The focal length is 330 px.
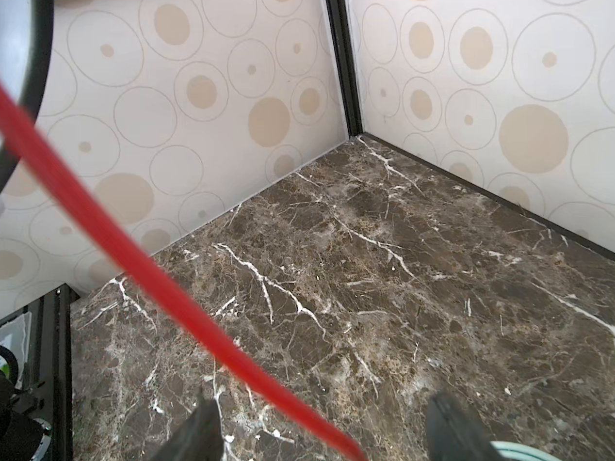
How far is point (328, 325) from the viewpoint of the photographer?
465 millimetres

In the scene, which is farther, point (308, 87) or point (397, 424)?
point (308, 87)

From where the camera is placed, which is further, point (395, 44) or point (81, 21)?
point (395, 44)

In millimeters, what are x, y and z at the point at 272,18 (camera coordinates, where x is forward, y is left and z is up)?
(651, 68, 397)

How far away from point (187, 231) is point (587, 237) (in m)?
0.759

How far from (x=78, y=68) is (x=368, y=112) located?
0.581 m

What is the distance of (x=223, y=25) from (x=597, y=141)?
2.064 feet

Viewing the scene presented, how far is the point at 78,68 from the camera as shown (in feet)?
1.771

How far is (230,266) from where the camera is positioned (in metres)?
0.599

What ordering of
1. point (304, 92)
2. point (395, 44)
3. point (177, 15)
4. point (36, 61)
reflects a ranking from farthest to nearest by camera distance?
point (304, 92) → point (395, 44) → point (177, 15) → point (36, 61)

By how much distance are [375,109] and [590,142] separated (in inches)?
17.70

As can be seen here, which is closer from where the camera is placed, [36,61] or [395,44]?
[36,61]

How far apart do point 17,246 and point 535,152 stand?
2.924 ft

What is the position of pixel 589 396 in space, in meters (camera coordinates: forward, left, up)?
(0.327, -0.295, -0.162)

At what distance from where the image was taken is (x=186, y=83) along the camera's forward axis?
0.628 metres

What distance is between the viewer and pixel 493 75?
0.486 metres

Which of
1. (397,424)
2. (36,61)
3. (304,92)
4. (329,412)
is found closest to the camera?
(36,61)

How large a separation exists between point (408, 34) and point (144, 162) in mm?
549

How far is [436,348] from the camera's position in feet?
1.322

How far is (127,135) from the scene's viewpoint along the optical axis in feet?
2.033

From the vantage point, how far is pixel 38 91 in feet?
0.527

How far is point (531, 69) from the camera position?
435mm

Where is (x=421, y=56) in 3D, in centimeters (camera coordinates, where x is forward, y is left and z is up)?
(58.5, -21.1, 29.9)
